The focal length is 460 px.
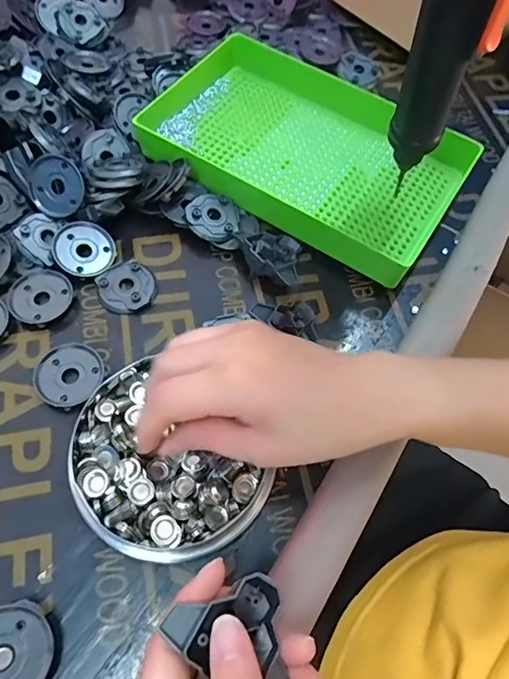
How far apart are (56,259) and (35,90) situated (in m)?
0.161

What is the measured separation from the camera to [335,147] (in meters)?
0.404

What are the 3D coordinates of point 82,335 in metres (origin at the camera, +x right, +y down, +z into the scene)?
(-0.119, -0.003, 0.321)

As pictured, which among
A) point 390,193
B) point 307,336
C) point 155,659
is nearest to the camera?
point 155,659

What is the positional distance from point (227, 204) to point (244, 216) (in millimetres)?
16

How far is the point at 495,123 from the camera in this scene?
44.7cm

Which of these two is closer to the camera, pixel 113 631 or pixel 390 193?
pixel 113 631

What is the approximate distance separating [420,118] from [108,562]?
0.323 metres

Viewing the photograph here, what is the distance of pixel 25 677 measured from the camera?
0.722 feet

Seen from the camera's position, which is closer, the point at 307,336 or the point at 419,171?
the point at 307,336

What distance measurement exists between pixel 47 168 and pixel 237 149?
0.153 m

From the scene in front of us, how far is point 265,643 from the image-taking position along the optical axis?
20.4 cm

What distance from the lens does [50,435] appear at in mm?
287

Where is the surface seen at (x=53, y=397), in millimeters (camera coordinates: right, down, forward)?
(-126, 36, 292)

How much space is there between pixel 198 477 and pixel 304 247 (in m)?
0.190

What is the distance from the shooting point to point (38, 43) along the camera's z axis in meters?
0.430

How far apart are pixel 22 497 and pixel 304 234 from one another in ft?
0.837

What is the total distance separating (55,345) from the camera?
1.033 feet

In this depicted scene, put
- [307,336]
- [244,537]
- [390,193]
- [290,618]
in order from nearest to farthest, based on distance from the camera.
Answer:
1. [290,618]
2. [244,537]
3. [307,336]
4. [390,193]

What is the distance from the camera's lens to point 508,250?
3.666 feet

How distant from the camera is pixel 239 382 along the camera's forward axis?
205 millimetres

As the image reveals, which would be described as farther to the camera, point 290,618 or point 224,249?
point 224,249

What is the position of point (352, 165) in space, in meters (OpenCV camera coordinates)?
(0.083, -0.147, 0.393)
